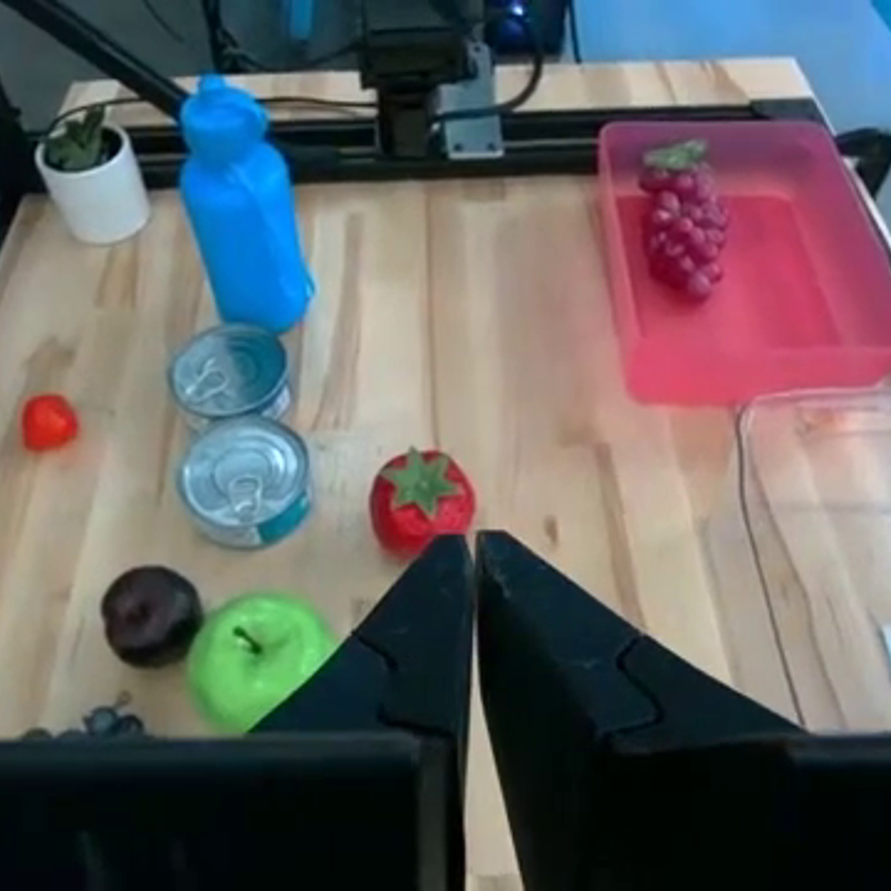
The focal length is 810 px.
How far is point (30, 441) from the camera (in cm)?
55.9
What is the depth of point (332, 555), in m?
0.514
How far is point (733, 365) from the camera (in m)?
0.532
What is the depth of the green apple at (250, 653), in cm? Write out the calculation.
Physical size ≈ 7.3 cm
Endpoints: (196, 699), (310, 604)
Apparent size = √((310 − 196)² + (699 − 604)²) = 148 px
Depth = focal length × physical size / apparent size = 810 × 7.3 / 148 = 40.0 cm
